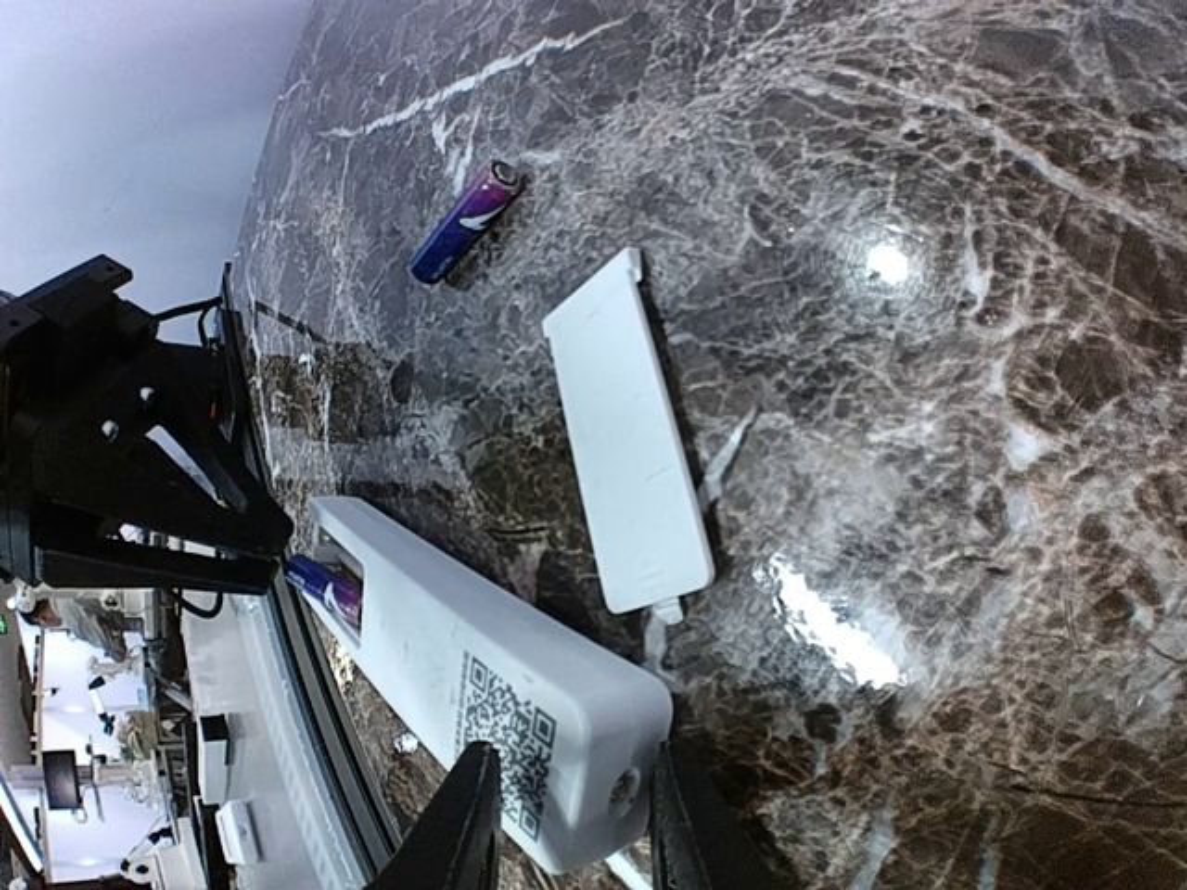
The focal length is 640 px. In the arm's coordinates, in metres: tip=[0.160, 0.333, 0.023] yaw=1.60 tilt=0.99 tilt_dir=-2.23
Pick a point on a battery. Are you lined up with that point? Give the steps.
Battery: at (492, 193)
Where the gripper would land if it went straight down: (577, 769)
Offset right in the picture ≈ -0.040 m
Offset up in the picture ≈ 0.117 m
Picture right, in the arm's axes = (cos(yaw), sin(yaw)) = (cos(1.60), sin(1.60)) = (-0.029, 1.000)
Picture up, in the arm's axes = (-sin(yaw), cos(yaw)) = (-1.000, -0.029)
Move = offset right * picture right + offset up * picture up = -0.040 * (-0.029, 1.000) + 0.117 * (-1.000, -0.029) = (-0.116, -0.043) m
Goal = tip + move = (0.160, 0.333) + (-0.116, -0.043) = (0.044, 0.290) m
Distance to move = sqrt((-0.116)^2 + (-0.043)^2) = 0.124 m
Lined up (within 0.02 m)? 0.124 >= 0.02, so no
